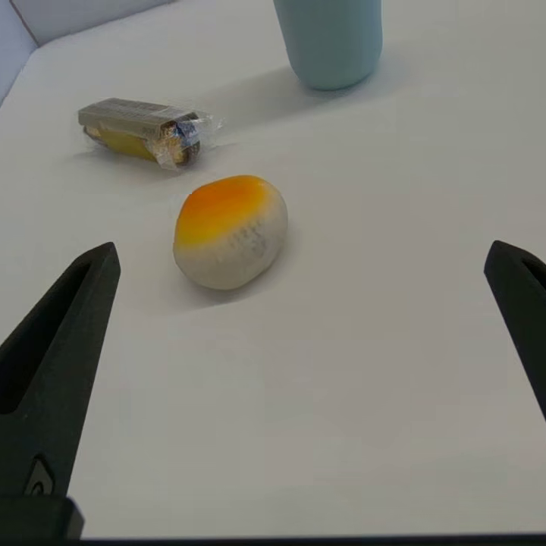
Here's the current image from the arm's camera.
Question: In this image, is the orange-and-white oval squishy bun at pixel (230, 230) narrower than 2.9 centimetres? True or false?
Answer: False.

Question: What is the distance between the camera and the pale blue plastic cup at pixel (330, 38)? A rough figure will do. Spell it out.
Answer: Thirty-two centimetres.

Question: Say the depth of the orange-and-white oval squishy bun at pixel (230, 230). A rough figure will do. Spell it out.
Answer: Twenty-four centimetres.

